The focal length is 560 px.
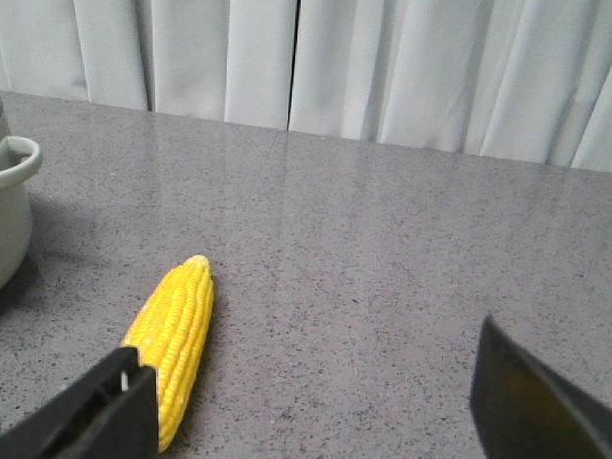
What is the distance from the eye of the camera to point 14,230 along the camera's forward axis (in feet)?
1.36

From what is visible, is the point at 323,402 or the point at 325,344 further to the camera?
the point at 325,344

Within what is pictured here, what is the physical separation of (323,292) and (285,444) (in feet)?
0.52

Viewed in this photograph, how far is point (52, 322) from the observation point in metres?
0.42

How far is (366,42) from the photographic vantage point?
71.1cm

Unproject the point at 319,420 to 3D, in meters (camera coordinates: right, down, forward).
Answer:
(0.009, 0.123, 0.363)

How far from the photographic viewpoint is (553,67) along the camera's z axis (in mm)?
700

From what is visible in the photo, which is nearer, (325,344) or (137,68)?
(325,344)

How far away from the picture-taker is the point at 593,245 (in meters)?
0.59

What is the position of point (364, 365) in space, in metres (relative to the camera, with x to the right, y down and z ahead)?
(0.042, 0.099, 0.410)

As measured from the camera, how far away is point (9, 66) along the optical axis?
786mm

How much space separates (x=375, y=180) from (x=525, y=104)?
0.755 feet

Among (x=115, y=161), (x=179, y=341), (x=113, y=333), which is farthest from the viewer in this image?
(x=115, y=161)

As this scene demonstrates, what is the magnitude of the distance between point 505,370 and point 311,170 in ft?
1.95

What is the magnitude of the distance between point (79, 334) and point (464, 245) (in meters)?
0.36

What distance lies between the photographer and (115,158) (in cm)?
66.0

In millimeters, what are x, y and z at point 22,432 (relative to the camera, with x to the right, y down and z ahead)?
(-41, 29, 81)

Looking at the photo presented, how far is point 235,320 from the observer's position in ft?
1.44

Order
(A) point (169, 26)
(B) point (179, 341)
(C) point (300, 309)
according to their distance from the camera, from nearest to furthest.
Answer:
1. (B) point (179, 341)
2. (C) point (300, 309)
3. (A) point (169, 26)

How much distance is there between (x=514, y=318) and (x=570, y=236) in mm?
180

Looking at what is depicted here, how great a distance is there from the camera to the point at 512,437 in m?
0.10

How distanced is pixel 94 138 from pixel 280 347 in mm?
426

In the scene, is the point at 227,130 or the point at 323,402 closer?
the point at 323,402
